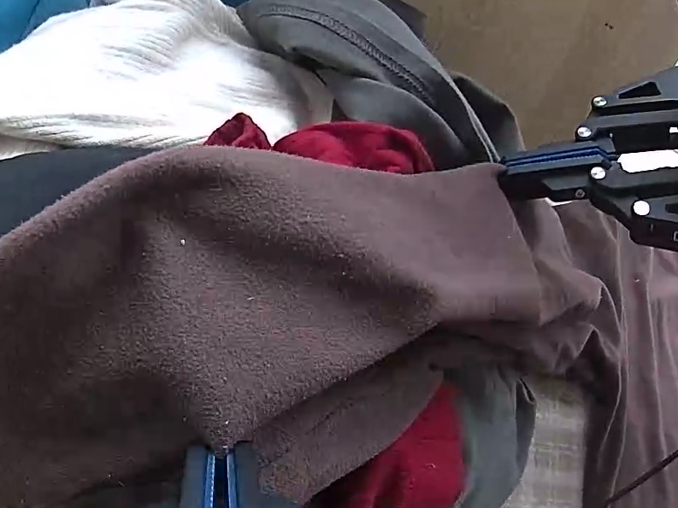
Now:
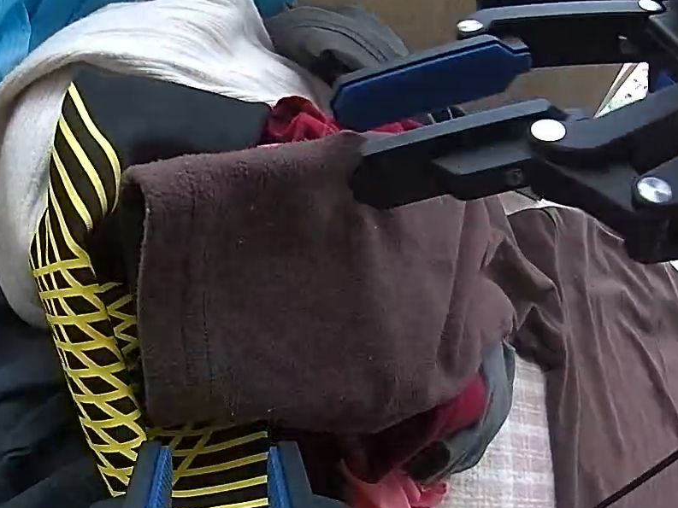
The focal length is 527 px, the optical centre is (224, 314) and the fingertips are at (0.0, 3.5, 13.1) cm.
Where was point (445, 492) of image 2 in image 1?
out of view
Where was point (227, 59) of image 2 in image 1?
[165, 79]
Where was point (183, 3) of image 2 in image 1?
[113, 19]
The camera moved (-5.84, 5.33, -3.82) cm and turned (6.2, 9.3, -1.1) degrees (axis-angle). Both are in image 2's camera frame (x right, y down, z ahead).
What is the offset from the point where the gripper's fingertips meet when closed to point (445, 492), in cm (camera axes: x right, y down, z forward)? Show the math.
Match in image 1: out of view, so can't triangulate
Depth ≈ 27.8 cm
Right of the camera ≈ 13.0 cm
Down from the camera ≈ 10.4 cm
From the fingertips = (right, down, depth) - fingertips = (13.0, 10.4, 27.8) - (0.0, 3.5, 13.1) = (13.0, 6.9, 14.7) cm
Would the fingertips close on that exact spot? no
